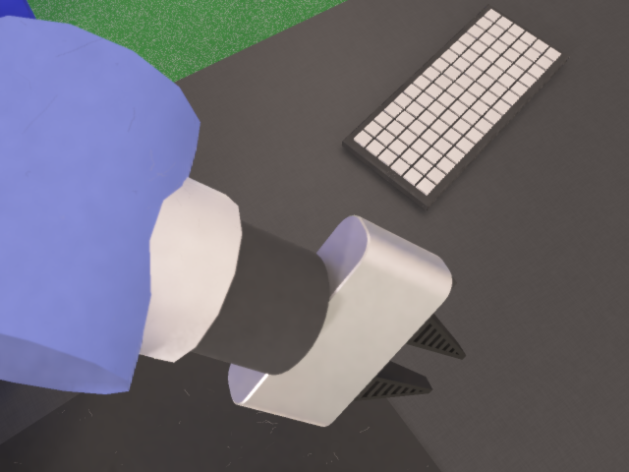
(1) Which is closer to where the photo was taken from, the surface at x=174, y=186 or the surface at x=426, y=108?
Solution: the surface at x=174, y=186
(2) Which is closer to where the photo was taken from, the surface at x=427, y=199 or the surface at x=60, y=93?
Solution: the surface at x=60, y=93
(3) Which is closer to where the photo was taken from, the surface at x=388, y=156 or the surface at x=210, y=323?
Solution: the surface at x=210, y=323
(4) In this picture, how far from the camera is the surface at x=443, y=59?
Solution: approximately 81.3 cm
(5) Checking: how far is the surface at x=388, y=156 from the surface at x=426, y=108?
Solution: approximately 8.8 cm
